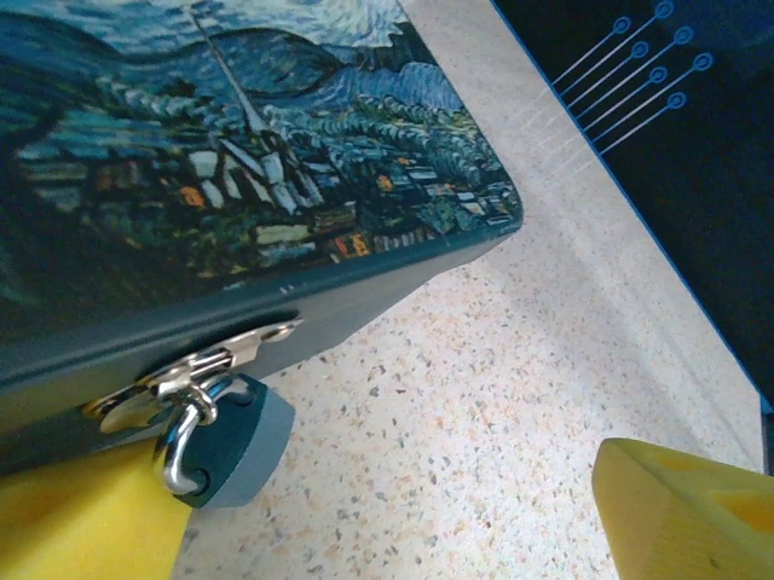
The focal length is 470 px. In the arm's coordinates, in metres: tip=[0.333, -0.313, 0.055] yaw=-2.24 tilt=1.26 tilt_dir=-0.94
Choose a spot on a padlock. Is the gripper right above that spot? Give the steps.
Padlock: pixel (236, 441)
Going straight down, the gripper lands at: (284, 507)
Offset right in the image ≈ -0.029 m
Offset up in the image ≈ -0.001 m
Image right, in the arm's axes = (cos(yaw), sin(yaw)) = (cos(-2.24), sin(-2.24)) = (-0.620, -0.784)
Image up, in the arm's axes = (-sin(yaw), cos(yaw)) = (0.784, -0.620)
Move = offset right × image right + offset up × image up = -0.029 × (-0.620, -0.784) + (-0.001) × (0.784, -0.620) = (0.017, 0.023) m
Target = tip + move = (0.333, -0.313) + (0.017, 0.023) = (0.350, -0.290) m
Length of the move = √(0.017² + 0.023²) = 0.029 m
Lined up (within 0.02 m)? 0.029 ≥ 0.02, so no
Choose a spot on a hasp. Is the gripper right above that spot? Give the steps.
Hasp: pixel (195, 369)
Going straight down, the gripper lands at: (284, 507)
Offset right in the image ≈ -0.044 m
Offset up in the image ≈ 0.001 m
Image right, in the arm's axes = (cos(yaw), sin(yaw)) = (cos(-2.24), sin(-2.24)) = (-0.620, -0.784)
Image up, in the arm's axes = (-sin(yaw), cos(yaw)) = (0.784, -0.620)
Move = offset right × image right + offset up × image up = -0.044 × (-0.620, -0.784) + 0.001 × (0.784, -0.620) = (0.028, 0.034) m
Target = tip + move = (0.333, -0.313) + (0.028, 0.034) = (0.361, -0.279) m
Length of the move = √(0.028² + 0.034²) = 0.044 m
Lined up (within 0.02 m)? 0.044 ≥ 0.02, so no
